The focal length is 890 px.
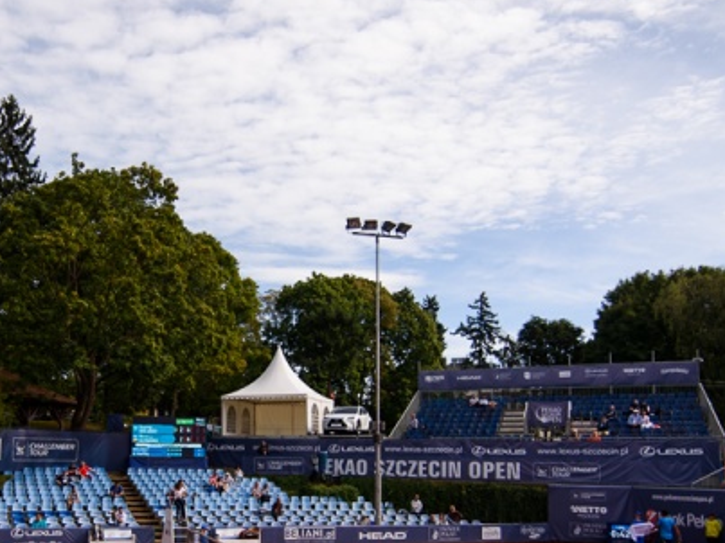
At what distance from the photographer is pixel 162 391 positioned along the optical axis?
1866 inches

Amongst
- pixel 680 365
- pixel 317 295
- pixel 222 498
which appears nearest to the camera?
pixel 222 498

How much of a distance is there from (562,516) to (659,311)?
32085 millimetres

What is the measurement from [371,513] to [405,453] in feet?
12.6

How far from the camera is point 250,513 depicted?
35.6 meters

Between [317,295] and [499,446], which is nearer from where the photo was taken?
[499,446]

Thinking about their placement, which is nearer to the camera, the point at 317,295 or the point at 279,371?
the point at 279,371

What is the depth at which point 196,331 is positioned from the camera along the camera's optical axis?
44184 millimetres

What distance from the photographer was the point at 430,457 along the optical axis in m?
40.8

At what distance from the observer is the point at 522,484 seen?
127 feet

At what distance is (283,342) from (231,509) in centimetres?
3903

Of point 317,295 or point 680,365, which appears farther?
point 317,295

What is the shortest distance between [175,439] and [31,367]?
772cm

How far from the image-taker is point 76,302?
1575 inches

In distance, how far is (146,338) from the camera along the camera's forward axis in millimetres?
41362

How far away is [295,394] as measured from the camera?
51.4 metres

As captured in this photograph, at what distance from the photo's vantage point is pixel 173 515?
30.9 m

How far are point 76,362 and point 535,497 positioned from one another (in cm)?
2120

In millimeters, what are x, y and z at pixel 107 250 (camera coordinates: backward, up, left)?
(-41944, 1035, 12334)

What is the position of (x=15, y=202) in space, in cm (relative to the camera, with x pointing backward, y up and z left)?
(-4283, 354, 1733)

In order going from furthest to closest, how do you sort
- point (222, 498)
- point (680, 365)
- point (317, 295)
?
1. point (317, 295)
2. point (680, 365)
3. point (222, 498)

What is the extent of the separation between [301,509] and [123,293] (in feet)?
43.5

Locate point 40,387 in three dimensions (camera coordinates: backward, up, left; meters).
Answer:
(-44.41, -6.03, 16.82)
